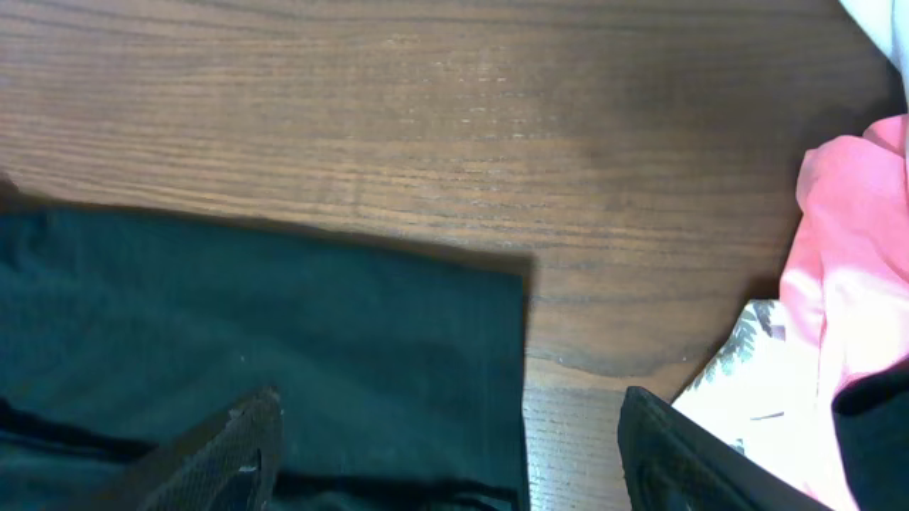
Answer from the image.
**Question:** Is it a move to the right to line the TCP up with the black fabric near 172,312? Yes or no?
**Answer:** No

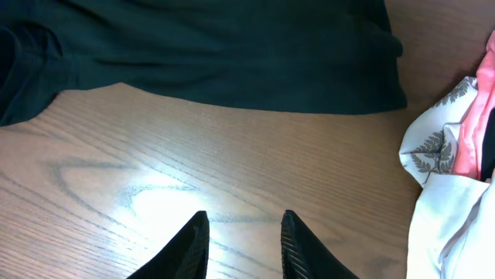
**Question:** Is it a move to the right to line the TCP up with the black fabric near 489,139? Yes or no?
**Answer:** Yes

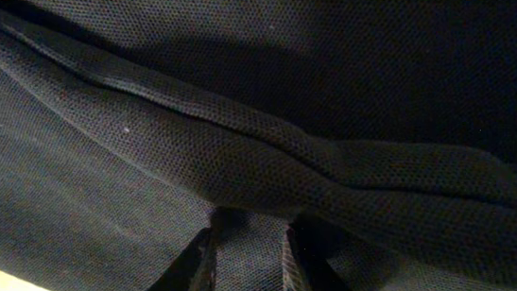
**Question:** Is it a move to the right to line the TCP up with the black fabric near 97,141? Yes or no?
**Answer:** No

